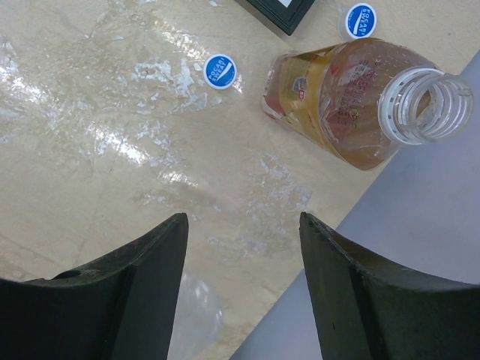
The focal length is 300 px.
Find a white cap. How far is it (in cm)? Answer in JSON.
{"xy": [357, 22], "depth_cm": 25.2}
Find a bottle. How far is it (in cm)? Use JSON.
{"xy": [365, 97], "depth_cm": 13.0}
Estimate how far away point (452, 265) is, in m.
0.236
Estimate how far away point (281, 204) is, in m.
0.317
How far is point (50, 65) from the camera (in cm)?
24.3
